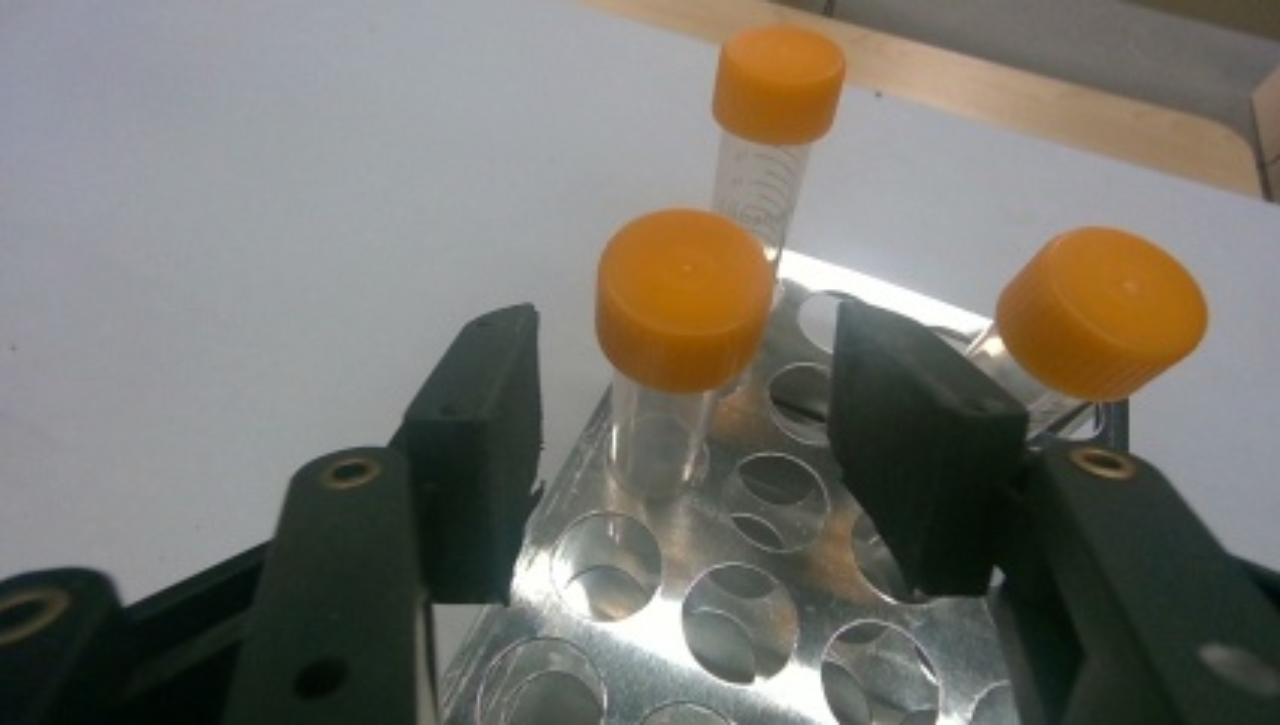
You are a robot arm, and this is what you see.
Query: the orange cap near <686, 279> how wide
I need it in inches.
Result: The orange cap near <686, 279>: about 0.8 inches.
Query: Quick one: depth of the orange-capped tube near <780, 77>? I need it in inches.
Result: Maybe 4.0 inches.
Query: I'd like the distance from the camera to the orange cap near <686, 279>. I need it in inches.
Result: Roughly 2.9 inches from the viewpoint.
